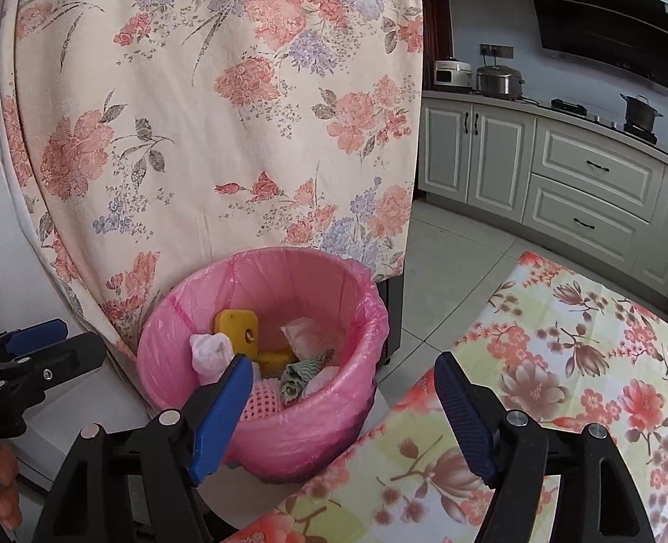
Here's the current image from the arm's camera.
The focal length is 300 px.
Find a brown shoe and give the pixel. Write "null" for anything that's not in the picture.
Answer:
null
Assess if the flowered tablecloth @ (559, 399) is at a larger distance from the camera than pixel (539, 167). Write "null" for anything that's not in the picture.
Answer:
Nope
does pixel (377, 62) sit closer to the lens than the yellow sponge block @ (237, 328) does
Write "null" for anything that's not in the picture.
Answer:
Nope
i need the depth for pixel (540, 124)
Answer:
Looking through the camera, pixel (540, 124) is about 1.115 m away.
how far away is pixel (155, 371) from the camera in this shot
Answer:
The distance between the lens and pixel (155, 371) is 0.241 m.
